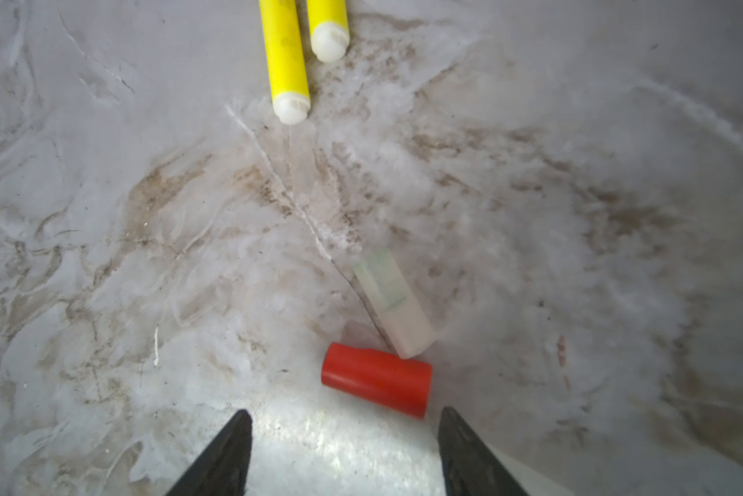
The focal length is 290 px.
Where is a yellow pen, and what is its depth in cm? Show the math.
Location: (280, 26)
Opposite edges: (267, 63), (303, 58)
Apparent size = √((303 - 267)² + (63 - 58)²) = 36 px
Physical size ≈ 1.5 cm
Depth = focal length × physical size / apparent size = 290 × 1.5 / 36 = 12.1 cm
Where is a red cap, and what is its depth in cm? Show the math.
Location: (387, 380)
Opposite edges: (325, 356), (428, 392)
Apparent size = √((428 - 325)² + (392 - 356)²) = 109 px
Physical size ≈ 3.7 cm
Depth = focal length × physical size / apparent size = 290 × 3.7 / 109 = 9.8 cm
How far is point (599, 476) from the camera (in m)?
0.093
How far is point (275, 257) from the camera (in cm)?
13.0
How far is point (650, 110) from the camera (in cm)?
9.1
